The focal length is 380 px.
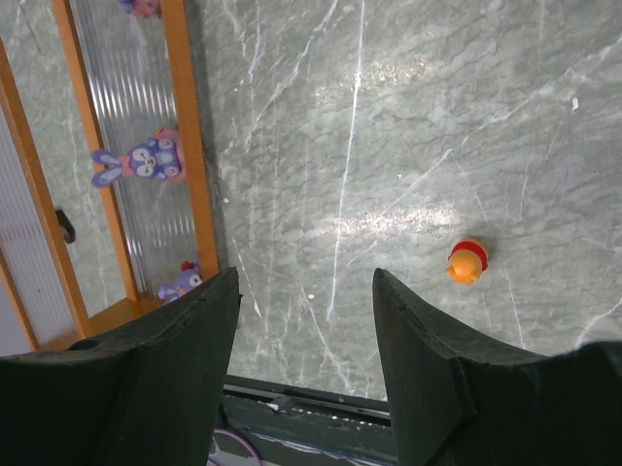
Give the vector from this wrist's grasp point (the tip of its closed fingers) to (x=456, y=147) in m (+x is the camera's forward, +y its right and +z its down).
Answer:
(0.143, 0.111, -0.083)

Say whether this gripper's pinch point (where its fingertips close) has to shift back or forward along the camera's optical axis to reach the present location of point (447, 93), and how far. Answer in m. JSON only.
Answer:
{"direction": "forward", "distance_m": 0.133}

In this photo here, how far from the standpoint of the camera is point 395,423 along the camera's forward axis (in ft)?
0.34

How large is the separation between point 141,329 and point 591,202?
294mm

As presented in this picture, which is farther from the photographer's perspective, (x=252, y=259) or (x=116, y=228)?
(x=116, y=228)

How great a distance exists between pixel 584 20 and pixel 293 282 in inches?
13.00

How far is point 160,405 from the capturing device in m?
0.08

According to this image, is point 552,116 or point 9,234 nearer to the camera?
point 552,116

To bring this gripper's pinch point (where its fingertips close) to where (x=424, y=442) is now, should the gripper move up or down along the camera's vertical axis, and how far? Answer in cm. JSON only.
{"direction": "down", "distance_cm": 2.5}

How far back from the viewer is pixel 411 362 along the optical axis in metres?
0.09

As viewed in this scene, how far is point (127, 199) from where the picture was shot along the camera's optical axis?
503 mm

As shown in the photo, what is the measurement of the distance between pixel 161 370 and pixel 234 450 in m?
0.65

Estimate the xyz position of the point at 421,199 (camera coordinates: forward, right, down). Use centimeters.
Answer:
(32.1, 8.7, -2.6)

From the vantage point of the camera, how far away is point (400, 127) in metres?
0.31

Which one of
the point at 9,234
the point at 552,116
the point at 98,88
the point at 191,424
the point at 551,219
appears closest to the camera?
the point at 191,424

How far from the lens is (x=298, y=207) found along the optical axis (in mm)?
385

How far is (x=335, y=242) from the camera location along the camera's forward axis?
379mm

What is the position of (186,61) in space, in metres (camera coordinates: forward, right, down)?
(0.359, -0.125, -0.160)

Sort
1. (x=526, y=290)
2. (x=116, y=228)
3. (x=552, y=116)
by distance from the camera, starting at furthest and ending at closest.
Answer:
1. (x=116, y=228)
2. (x=526, y=290)
3. (x=552, y=116)

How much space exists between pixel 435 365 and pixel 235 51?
357mm

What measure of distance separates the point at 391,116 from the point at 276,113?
0.11m

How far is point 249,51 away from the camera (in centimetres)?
34.7

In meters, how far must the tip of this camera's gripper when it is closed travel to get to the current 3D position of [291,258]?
0.27

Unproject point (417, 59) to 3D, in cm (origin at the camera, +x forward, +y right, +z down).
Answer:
(28.3, 7.4, -12.8)

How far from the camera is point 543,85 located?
0.827ft

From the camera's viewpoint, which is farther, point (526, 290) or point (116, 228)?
point (116, 228)

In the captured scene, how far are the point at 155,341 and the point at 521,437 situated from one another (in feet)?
0.22
